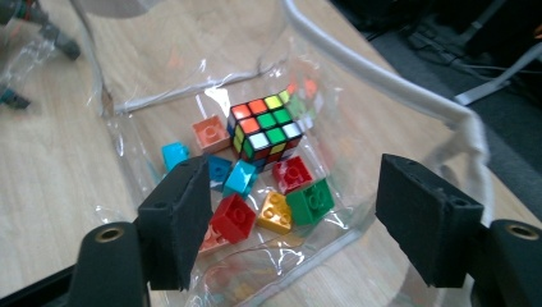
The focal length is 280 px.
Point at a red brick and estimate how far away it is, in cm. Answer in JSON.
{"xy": [233, 216], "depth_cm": 24.3}
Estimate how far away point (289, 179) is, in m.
0.294
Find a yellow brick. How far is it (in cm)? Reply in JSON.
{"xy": [275, 212], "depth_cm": 27.0}
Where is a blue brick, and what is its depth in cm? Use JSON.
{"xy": [240, 177], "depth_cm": 26.3}
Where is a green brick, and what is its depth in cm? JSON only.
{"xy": [311, 202], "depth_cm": 26.1}
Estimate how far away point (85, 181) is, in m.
0.263
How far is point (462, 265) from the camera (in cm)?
6.9
